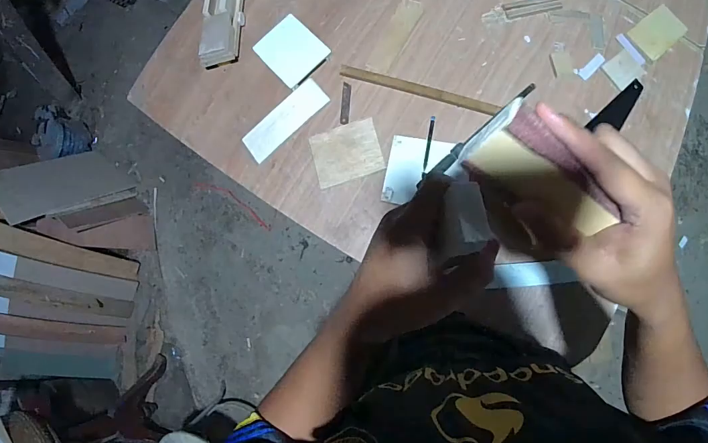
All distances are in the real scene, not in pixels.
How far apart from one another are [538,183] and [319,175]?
24.20 inches

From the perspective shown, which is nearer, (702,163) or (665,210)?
(665,210)

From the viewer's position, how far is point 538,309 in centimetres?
69.0

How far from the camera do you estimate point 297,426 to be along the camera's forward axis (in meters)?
0.356

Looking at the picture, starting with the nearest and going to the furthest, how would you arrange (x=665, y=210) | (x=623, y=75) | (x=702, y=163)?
(x=665, y=210)
(x=623, y=75)
(x=702, y=163)

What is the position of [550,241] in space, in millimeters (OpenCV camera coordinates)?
(113, 14, 222)

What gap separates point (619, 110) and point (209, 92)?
89.6 cm

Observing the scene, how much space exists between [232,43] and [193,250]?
41.67 inches

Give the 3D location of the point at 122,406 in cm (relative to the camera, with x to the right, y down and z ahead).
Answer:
(-99.5, 78.9, 140.6)

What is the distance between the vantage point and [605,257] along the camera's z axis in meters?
0.205

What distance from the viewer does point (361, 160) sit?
78.2 centimetres

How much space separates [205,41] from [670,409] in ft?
3.333

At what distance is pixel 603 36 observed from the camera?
705mm

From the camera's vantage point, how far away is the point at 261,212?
1.627 metres

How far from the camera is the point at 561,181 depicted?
0.669 ft

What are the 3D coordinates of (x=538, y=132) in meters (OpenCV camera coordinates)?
(0.095, -0.046, 0.195)

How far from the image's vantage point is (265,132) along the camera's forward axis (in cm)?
82.7

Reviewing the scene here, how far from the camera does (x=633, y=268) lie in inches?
7.71

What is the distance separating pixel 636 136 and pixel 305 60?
0.702m

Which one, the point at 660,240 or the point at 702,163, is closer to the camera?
the point at 660,240

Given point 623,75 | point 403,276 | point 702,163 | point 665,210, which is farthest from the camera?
point 702,163

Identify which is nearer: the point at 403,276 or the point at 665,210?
the point at 665,210

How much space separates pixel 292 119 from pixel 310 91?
6.9 cm
